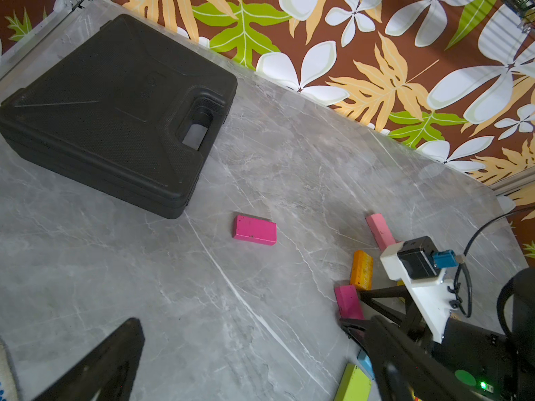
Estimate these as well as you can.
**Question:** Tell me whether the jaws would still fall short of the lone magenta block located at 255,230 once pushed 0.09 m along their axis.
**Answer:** yes

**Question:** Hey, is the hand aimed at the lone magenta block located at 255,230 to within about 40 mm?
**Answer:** no

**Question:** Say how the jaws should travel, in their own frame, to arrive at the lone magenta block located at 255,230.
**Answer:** 0.003 m right, 0.087 m down, 0.202 m forward

